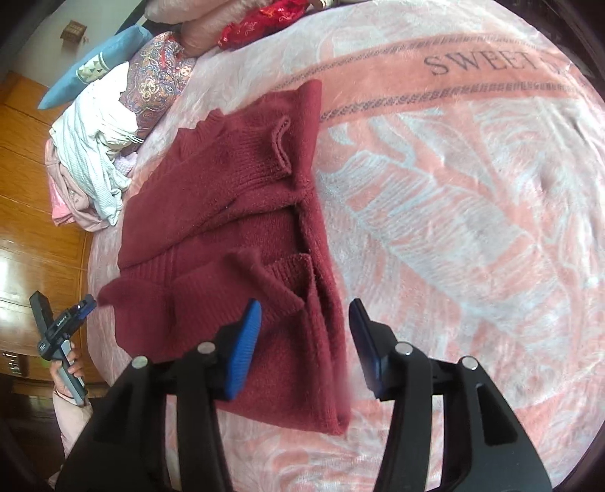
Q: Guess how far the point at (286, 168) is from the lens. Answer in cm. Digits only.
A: 20.9
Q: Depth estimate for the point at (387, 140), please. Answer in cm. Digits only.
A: 19.2
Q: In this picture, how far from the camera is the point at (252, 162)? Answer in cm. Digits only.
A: 22.5
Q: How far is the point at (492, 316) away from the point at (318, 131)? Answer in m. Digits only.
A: 0.240
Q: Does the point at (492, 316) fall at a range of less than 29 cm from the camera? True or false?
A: True.
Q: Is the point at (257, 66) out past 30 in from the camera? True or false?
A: False.
